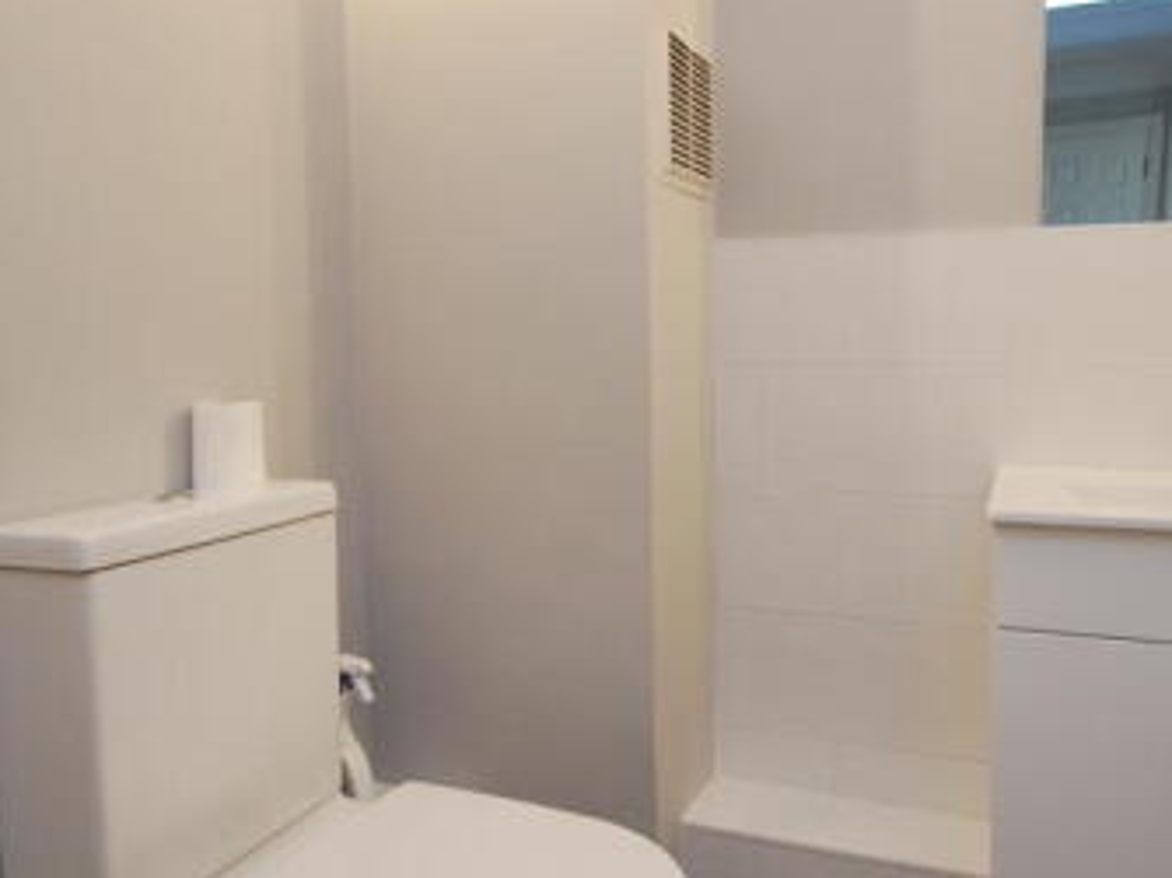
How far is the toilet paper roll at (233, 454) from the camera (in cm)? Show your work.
Edge pixels: (228, 400), (228, 494)
Actual span: about 12.7 cm
Span in pixels = 494 - 400 = 94 px
Focal length: about 950 px
Distance from the camera = focal length * actual span / span in pixels = 950 * 12.7 / 94 = 128.4 cm
